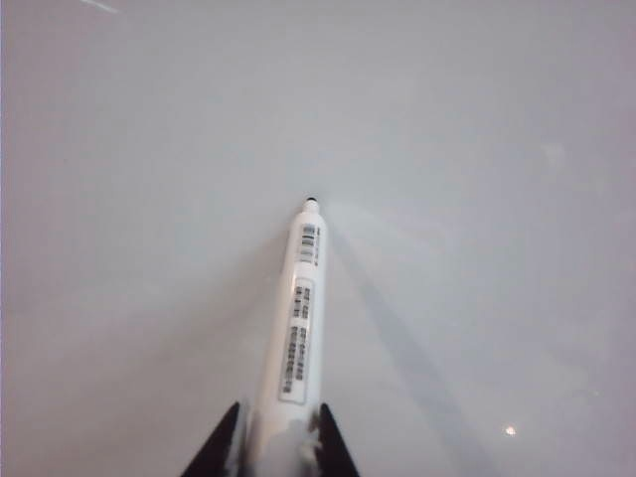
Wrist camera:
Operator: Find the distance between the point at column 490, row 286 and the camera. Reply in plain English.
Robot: It's roughly 181 mm from the lens.
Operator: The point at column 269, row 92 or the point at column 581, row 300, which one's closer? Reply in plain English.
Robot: Should be the point at column 581, row 300.
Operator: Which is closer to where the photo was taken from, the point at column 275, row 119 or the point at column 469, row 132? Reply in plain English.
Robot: The point at column 469, row 132 is closer.
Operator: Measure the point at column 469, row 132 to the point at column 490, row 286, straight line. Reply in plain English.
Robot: approx 61 mm
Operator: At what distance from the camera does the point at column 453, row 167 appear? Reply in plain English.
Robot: I'd say 178 mm.
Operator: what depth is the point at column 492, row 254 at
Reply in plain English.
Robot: It's about 179 mm away.
